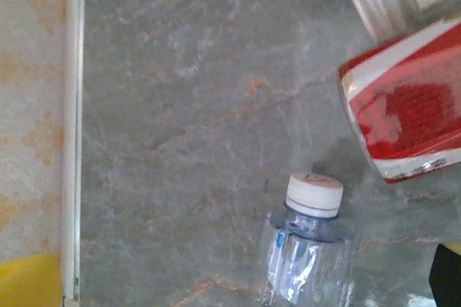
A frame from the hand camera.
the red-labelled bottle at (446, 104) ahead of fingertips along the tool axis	8.3 cm.
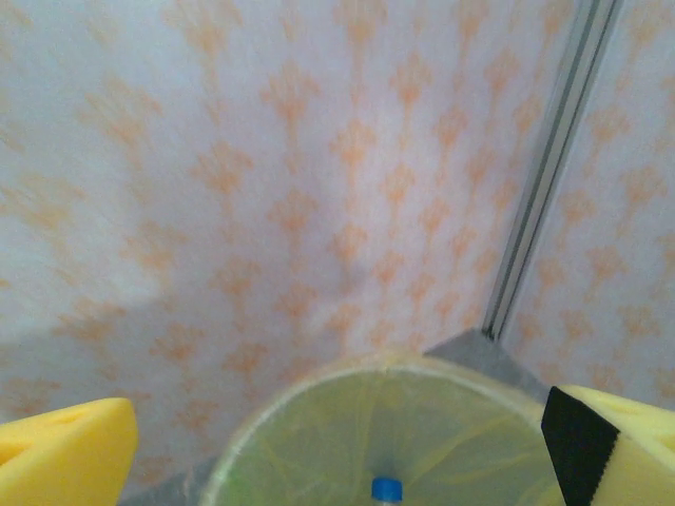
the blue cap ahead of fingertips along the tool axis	19.5 cm.
